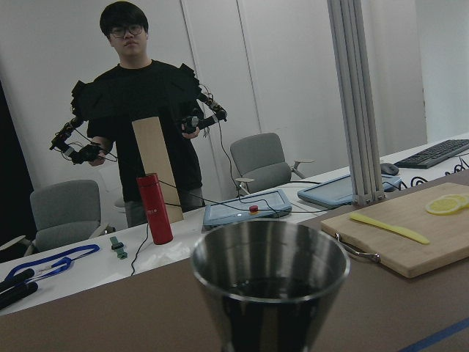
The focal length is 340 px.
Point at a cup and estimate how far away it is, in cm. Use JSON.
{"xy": [271, 276], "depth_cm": 22.9}
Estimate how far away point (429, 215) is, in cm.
61.3
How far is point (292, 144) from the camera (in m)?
2.85
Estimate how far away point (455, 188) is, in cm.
71.7
